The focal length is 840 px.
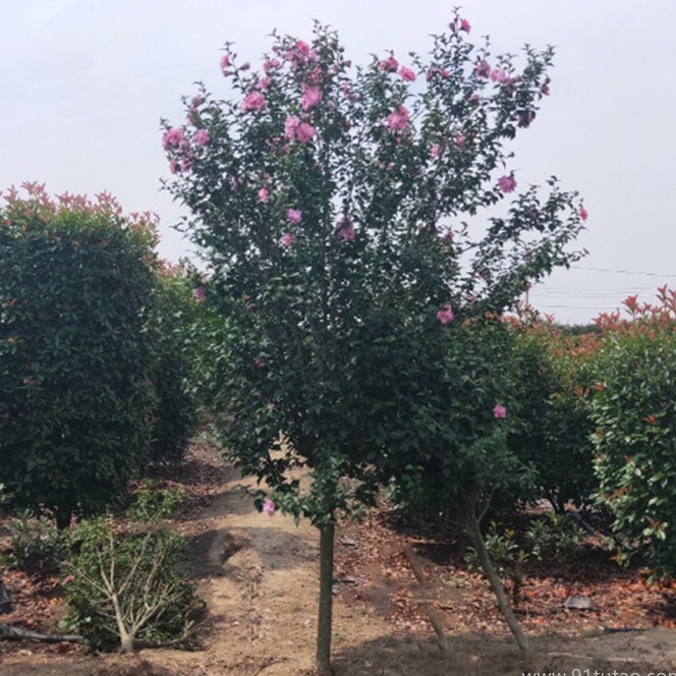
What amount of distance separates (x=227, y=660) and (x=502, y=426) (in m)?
2.36

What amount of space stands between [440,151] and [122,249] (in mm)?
4514

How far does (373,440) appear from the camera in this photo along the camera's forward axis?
16.0 feet

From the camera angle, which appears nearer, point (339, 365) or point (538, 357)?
point (339, 365)

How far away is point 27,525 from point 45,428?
926 mm

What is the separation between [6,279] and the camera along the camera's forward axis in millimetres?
8219

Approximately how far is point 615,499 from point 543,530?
1184 millimetres

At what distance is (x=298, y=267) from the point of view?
491 cm

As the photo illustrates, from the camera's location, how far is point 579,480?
851cm

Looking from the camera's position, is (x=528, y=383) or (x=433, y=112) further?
(x=528, y=383)

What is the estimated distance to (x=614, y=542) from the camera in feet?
24.9

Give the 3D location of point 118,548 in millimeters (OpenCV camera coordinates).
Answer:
(-1781, 1706, 6809)

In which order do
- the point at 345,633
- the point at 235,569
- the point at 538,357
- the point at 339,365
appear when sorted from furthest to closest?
the point at 538,357 > the point at 235,569 > the point at 345,633 > the point at 339,365

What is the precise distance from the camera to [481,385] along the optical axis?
5027 millimetres

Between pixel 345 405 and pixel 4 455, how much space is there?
485 cm

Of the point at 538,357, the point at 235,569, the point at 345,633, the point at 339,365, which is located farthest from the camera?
the point at 538,357

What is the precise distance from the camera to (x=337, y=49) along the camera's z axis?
5151 millimetres

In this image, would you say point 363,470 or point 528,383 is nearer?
point 363,470

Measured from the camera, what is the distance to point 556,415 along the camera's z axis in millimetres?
8714

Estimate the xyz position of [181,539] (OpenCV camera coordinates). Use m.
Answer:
(-1.27, 1.63, 6.80)

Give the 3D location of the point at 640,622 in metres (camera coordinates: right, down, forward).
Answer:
(2.45, 2.30, 6.76)

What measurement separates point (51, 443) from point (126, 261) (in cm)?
200

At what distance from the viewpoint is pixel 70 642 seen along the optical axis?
594cm
